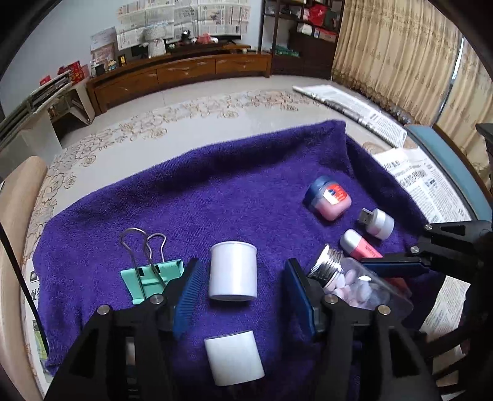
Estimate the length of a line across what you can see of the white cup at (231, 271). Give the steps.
Actual size: about 2.6 cm
Endpoints: (210, 271), (256, 271)
Size in pixels = 256 - 210 = 46 px
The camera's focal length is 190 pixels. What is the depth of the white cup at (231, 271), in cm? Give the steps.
Depth = focal length * actual size / size in pixels = 190 * 2.6 / 46 = 10.7 cm
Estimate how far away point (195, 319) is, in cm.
10.6
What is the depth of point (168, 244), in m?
0.135
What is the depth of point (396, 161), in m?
0.225
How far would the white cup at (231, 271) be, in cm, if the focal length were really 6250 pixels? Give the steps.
Depth = focal length * actual size / size in pixels = 6250 * 2.6 / 46 = 353.3 cm
